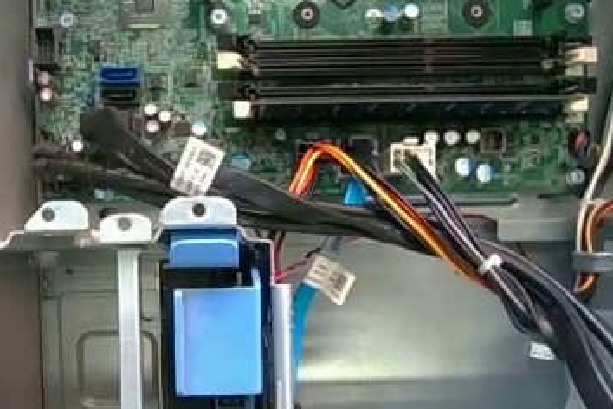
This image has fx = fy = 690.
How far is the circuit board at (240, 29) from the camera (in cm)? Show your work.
Actual span: about 24.2 cm
Endpoints: (37, 29), (587, 29)
Span in pixels = 587 - 37 = 550 px
Depth = focal length * actual span / span in pixels = 690 * 24.2 / 550 = 30.4 cm
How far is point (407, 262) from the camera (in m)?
0.325
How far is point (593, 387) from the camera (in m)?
0.212
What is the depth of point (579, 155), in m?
0.298
